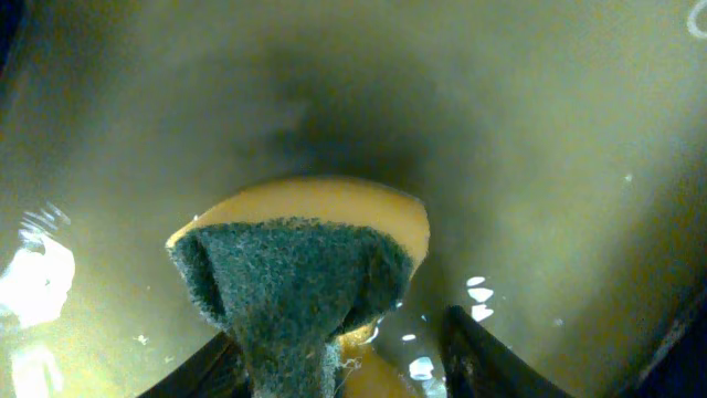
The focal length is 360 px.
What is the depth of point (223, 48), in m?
0.080
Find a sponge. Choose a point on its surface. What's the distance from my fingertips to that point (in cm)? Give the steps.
Where the fingertips would meet: pixel (351, 327), depth ≈ 9.5 cm
Sponge: pixel (298, 259), depth ≈ 6.5 cm
Ahead = object depth − fingertip depth = 6.5 − 9.5 = -3.0 cm
Right of the fingertips ≈ -0.9 cm
Down from the fingertips ≈ -2.3 cm
Straight-line distance = √(ahead² + right² + down²) = √((-3.0)² + (-0.9)² + (-2.3)²) = 3.9 cm
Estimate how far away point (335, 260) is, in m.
0.065
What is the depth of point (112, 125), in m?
0.083
